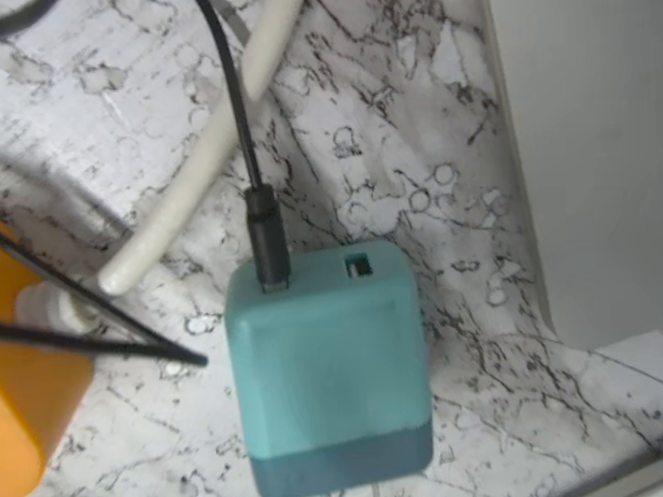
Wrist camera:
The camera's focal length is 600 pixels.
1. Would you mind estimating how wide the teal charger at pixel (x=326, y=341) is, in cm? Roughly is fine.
4 cm
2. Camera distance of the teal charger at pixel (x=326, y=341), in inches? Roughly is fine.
5 in
